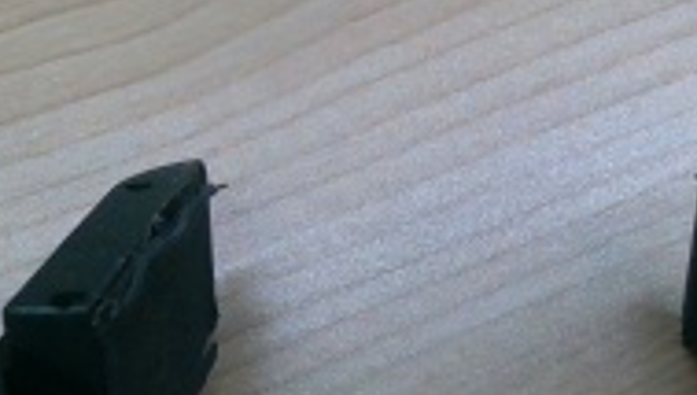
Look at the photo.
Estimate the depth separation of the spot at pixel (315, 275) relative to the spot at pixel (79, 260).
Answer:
38 millimetres
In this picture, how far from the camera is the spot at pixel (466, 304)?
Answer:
108 millimetres
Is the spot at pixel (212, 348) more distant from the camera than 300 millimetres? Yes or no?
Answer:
No
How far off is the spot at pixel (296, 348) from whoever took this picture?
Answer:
105 millimetres
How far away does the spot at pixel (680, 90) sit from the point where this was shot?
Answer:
123 millimetres
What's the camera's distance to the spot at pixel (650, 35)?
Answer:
128 millimetres
